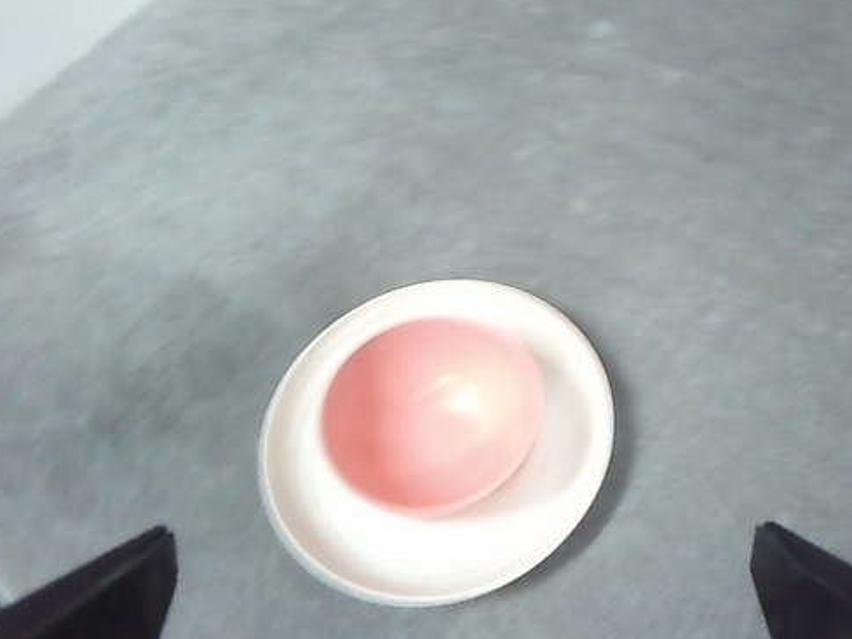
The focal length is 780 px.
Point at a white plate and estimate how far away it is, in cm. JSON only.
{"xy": [385, 556], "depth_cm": 42.1}
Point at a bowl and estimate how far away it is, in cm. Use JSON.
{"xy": [432, 411], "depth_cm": 45.5}
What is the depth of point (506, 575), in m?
0.391
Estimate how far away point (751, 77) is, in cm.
57.0
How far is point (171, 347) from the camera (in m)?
0.539
